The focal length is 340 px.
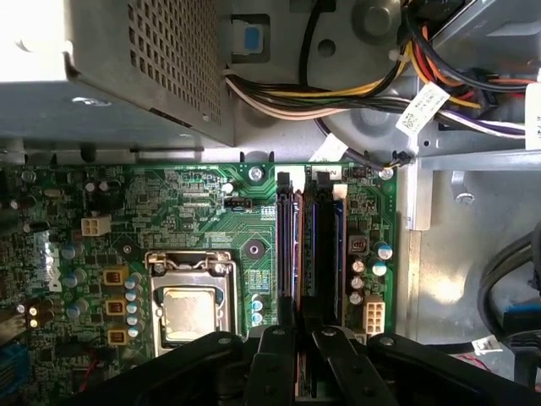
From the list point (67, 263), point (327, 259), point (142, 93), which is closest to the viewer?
point (142, 93)

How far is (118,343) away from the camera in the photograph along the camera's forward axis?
0.196 m

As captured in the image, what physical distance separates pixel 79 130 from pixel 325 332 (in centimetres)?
10.6

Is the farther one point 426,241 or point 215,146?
point 426,241

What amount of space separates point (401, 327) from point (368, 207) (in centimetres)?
8.2

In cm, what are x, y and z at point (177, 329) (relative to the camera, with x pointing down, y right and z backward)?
(7.2, -5.5, -19.6)

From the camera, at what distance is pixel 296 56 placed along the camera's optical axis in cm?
18.9

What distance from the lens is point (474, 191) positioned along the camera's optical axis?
20.1cm

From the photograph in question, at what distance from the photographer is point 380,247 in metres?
0.183

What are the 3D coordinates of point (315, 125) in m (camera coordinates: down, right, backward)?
(-0.047, 0.026, -0.192)

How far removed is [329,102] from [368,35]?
4.7 centimetres

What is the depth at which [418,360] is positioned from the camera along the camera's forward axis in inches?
3.67

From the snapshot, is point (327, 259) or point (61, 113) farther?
point (327, 259)

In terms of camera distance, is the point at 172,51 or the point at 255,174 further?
the point at 255,174

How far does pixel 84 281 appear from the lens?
0.199m

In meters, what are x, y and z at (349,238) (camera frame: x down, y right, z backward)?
(0.018, 0.043, -0.183)

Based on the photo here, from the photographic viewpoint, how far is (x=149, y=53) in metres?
0.073

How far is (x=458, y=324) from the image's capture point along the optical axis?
0.696 ft

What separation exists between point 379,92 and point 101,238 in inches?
7.03

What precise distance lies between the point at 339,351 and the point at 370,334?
0.323 ft

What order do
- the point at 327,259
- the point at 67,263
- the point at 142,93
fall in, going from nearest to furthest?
the point at 142,93
the point at 327,259
the point at 67,263

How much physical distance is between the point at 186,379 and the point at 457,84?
0.568 feet

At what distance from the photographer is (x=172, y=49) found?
8.8 cm
